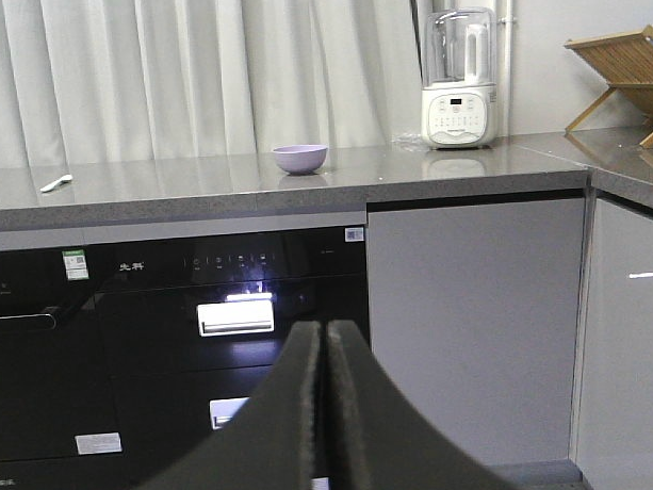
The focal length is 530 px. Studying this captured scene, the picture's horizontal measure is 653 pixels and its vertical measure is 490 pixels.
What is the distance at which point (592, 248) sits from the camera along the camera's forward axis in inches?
43.77

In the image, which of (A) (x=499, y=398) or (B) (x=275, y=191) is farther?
(A) (x=499, y=398)

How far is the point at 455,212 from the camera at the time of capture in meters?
1.109

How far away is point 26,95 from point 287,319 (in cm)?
112.1

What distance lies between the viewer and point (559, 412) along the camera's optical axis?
1278 mm

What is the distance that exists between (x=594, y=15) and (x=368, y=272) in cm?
112.0

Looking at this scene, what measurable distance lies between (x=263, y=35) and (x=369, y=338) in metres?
0.988

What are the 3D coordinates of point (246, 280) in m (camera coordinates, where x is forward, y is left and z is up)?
(1.150, 0.172, -0.077)

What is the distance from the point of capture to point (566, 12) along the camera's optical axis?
5.192 feet

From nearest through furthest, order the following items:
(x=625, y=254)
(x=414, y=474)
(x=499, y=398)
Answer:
(x=414, y=474), (x=625, y=254), (x=499, y=398)

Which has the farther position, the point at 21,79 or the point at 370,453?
the point at 21,79

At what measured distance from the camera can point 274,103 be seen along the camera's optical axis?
1668 mm

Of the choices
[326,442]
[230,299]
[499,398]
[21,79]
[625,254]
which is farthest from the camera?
[21,79]

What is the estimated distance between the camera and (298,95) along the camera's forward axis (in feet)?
5.375

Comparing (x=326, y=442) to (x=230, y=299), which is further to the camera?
(x=230, y=299)

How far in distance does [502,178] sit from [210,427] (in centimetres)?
85.9

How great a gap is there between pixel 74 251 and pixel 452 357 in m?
0.850

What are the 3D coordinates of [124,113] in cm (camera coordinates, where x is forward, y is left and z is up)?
(164.4, 62.5, 40.7)

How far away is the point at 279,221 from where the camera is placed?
3.637ft

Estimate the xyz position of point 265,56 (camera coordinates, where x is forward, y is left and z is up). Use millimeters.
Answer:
(1636, 188, 583)

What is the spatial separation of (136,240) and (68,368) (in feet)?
1.121

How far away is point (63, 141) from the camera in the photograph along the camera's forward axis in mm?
1673

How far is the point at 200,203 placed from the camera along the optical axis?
1.077 m
